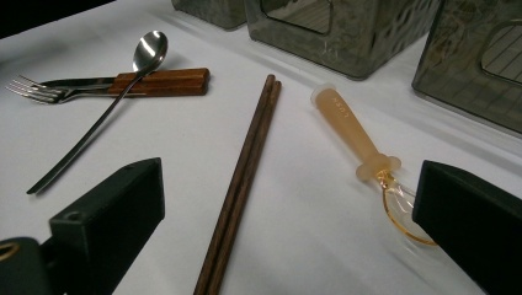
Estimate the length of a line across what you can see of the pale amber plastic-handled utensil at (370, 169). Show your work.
Real span ≈ 2.1 cm
Edge pixels: (359, 178), (388, 156)
Span in the image = √((388 − 359)² + (178 − 156)²) = 36 px
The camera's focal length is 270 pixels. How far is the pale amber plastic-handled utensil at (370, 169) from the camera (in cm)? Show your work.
Distance from the camera = focal length × real span ÷ span in the image = 270 × 2.1 ÷ 36 = 15.8 cm
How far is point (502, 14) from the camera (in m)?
0.14
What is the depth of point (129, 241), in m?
0.07
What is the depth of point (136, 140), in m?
0.21
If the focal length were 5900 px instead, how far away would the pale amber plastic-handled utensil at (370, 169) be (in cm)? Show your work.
Distance from the camera = focal length × real span ÷ span in the image = 5900 × 2.1 ÷ 36 = 344.2 cm
